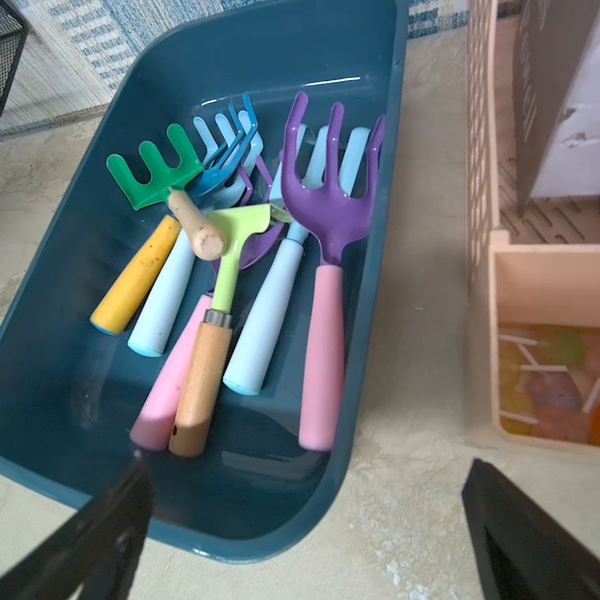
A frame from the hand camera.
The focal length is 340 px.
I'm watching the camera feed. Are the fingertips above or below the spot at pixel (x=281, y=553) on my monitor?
Above

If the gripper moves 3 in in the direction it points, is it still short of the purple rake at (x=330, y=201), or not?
Yes

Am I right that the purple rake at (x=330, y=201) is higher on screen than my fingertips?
Yes

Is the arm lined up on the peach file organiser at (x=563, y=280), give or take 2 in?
No

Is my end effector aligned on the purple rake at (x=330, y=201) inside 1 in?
No

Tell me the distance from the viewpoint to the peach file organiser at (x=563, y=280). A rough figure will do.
Around 5 in

